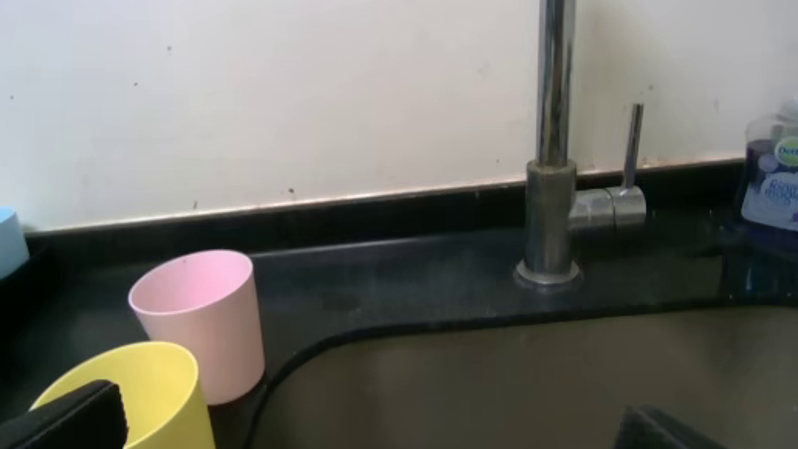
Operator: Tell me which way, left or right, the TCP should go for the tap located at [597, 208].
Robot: I'd say right.
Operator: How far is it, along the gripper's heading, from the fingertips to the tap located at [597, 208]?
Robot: About 0.273 m, forward only.
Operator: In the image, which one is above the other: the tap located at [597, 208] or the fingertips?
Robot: The tap located at [597, 208] appears above the fingertips in the image.
